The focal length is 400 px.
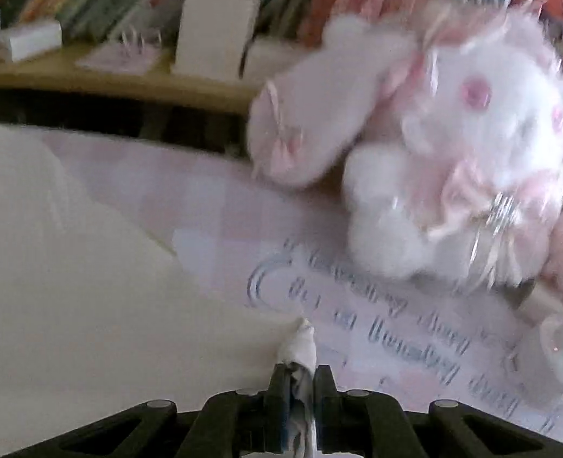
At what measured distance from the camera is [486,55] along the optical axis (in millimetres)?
196

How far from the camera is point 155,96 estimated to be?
0.289 meters

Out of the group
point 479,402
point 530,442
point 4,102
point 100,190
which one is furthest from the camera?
point 4,102

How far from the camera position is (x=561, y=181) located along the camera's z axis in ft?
0.741

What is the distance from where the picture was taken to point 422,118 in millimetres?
215

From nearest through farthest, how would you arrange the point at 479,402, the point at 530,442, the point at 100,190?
the point at 530,442 < the point at 479,402 < the point at 100,190

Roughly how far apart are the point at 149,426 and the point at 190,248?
159mm

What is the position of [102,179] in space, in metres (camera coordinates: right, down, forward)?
(-0.117, -0.035, 0.250)

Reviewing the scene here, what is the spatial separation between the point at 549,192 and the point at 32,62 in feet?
1.318

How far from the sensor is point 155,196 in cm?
25.0

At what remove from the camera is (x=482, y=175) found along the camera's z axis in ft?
0.708

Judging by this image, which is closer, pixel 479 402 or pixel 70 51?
pixel 479 402

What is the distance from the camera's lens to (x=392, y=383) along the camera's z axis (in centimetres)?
19.6

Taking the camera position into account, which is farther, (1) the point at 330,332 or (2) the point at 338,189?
(2) the point at 338,189

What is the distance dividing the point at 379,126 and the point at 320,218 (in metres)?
0.072

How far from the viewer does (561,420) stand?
188mm

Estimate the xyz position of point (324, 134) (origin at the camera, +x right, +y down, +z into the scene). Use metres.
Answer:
(0.026, -0.059, 0.249)

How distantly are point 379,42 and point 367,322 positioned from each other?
0.170 metres

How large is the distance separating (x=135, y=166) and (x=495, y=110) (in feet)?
0.747

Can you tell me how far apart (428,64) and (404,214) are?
8.8cm

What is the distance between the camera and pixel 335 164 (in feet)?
0.856

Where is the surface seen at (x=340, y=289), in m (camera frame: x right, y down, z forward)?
(0.034, 0.035, 0.231)

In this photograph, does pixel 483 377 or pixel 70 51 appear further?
pixel 70 51
